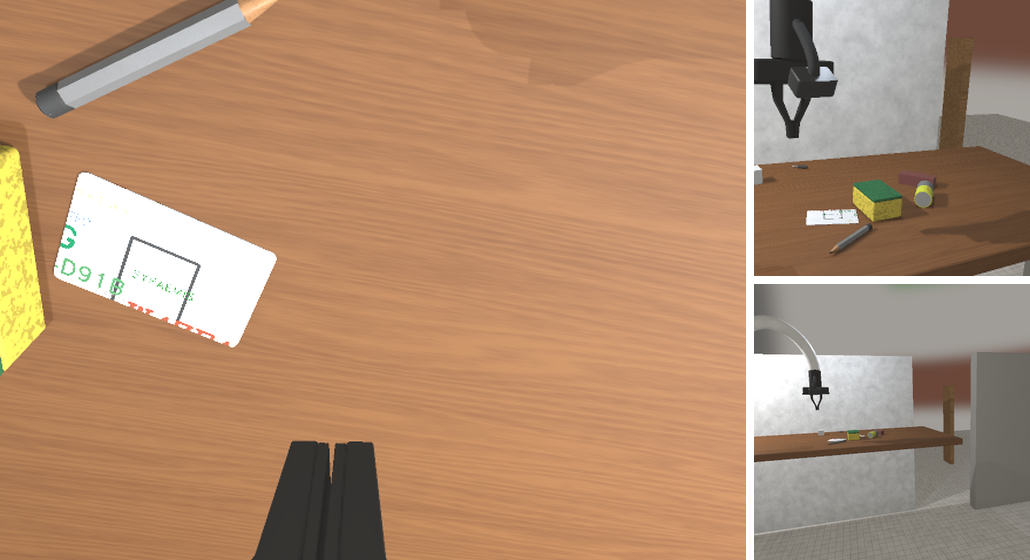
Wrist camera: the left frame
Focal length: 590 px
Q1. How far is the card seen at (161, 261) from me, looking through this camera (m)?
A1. 0.258

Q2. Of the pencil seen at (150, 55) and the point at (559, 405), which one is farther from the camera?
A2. point at (559, 405)

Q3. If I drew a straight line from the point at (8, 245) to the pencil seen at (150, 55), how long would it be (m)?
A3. 0.097

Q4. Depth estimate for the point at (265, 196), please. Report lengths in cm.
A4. 24.5

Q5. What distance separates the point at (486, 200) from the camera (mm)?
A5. 244

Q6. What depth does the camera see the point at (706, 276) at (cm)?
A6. 25.8

